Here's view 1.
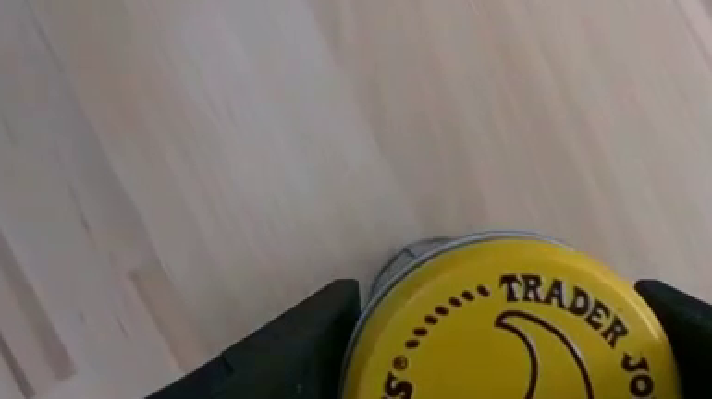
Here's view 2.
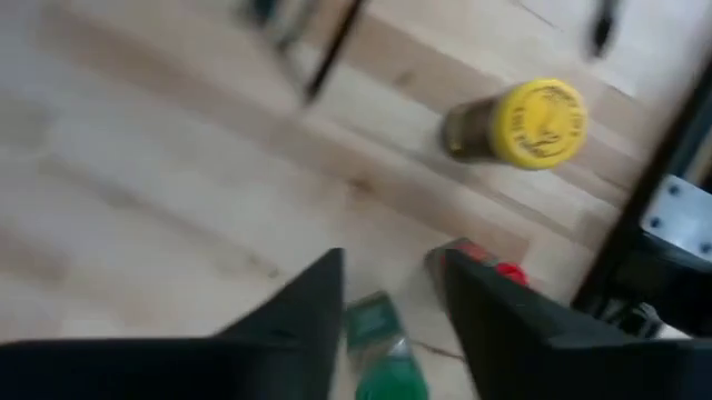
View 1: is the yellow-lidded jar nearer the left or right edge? right
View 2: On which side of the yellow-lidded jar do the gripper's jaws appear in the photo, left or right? left
